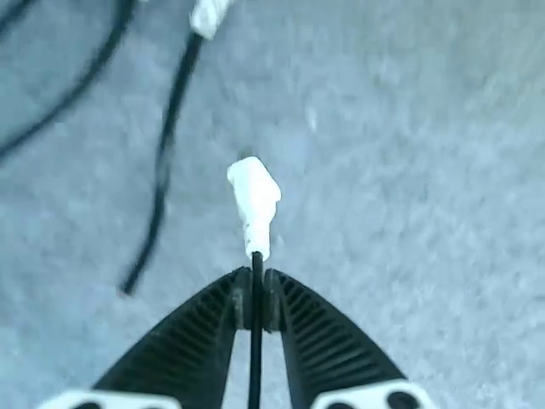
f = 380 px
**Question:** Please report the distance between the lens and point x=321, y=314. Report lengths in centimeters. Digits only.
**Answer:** 10.2

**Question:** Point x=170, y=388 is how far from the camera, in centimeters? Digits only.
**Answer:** 8.0

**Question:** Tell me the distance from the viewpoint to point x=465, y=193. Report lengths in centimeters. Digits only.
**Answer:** 19.2

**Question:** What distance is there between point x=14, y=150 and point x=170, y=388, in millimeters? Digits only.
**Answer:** 159

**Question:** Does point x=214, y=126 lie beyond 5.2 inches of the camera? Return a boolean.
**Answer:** true

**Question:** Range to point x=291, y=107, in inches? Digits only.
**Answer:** 7.0

